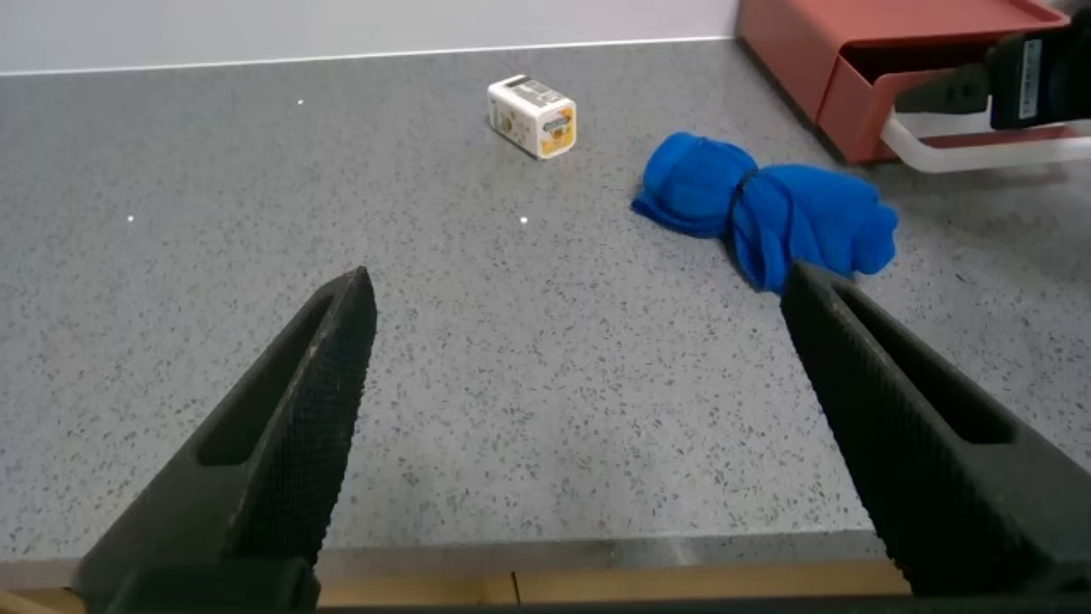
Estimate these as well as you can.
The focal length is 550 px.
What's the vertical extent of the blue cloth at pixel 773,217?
2.2 inches.

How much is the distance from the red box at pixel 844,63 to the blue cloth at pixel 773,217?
7.3 inches.

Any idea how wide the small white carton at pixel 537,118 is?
2.0 inches.

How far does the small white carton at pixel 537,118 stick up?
1.7 inches.

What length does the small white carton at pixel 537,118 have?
3.3 inches.

